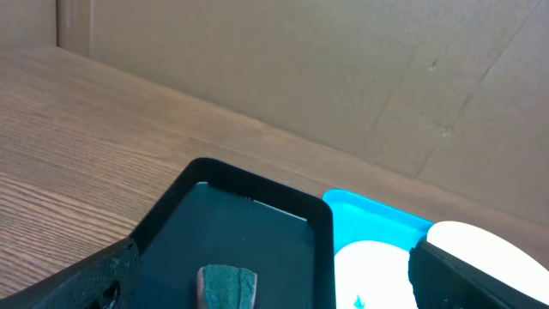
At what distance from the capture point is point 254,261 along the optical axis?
294 millimetres

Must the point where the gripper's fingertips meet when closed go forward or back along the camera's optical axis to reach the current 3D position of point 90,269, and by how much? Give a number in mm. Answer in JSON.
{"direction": "back", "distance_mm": 25}

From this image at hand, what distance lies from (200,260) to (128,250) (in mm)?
202

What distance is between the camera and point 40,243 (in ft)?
0.789

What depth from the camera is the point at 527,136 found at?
572 millimetres

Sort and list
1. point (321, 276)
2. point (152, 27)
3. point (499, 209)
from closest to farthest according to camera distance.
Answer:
point (321, 276), point (152, 27), point (499, 209)

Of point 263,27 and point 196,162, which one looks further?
point 263,27

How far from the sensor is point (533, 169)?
600mm

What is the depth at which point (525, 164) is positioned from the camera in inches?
23.52

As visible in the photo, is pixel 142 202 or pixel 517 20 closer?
pixel 142 202

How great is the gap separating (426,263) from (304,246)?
260 millimetres

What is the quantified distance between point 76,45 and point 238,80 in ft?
1.236

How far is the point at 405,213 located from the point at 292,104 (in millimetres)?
313

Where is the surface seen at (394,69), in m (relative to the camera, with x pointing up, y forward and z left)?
(0.171, 0.550, -0.235)

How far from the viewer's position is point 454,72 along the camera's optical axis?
538mm

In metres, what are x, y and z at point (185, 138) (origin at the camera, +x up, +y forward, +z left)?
(0.028, 0.461, 0.148)

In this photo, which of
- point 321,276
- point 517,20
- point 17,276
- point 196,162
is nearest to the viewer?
point 17,276

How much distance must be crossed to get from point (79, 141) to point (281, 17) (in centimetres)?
40.7

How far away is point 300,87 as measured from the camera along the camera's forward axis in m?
0.592

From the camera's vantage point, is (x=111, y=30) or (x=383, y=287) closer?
(x=383, y=287)

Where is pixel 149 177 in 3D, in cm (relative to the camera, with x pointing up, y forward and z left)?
(-2.8, 35.5, 16.1)

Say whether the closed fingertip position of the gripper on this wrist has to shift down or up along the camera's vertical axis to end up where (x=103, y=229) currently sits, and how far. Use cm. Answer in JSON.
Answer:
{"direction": "down", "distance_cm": 3.9}

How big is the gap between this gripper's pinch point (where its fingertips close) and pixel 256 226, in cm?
24.9

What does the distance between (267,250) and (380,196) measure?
0.287 metres

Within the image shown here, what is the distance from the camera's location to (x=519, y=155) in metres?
0.591

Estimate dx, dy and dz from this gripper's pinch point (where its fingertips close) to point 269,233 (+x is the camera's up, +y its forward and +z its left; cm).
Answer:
(-6.0, 23.9, 0.6)

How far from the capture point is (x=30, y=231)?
24.6 centimetres
